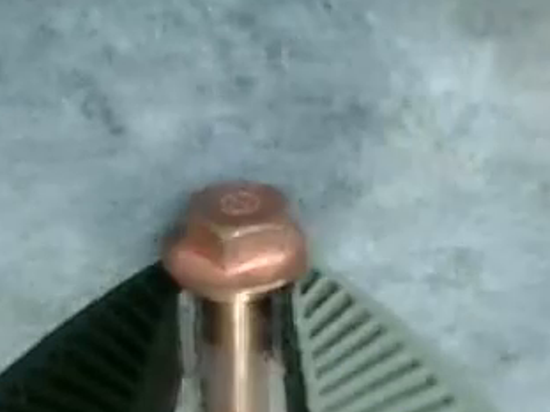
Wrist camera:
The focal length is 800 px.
Let me know the depth of the spot at pixel column 382, row 382. Answer: 9.8 cm
Give the depth of the spot at pixel column 365, row 359 relative to the camera. Answer: 10.2 cm
How far back from the lens is the spot at pixel column 446, row 280? Answer: 12.3 cm
Estimate depth: the spot at pixel column 190, row 335. Answer: 12.5 cm
Distance of the spot at pixel column 374, row 76 from the lens? Answer: 10.8 cm
Estimate how far the spot at pixel column 365, row 359 lies from the spot at pixel column 216, row 165 in the physical scene. Answer: 3.4 cm
distance camera the spot at pixel column 216, row 165 Answer: 11.3 cm
If I'm looking through this camera, how far away is the spot at pixel column 126, row 211? Answer: 11.6 cm
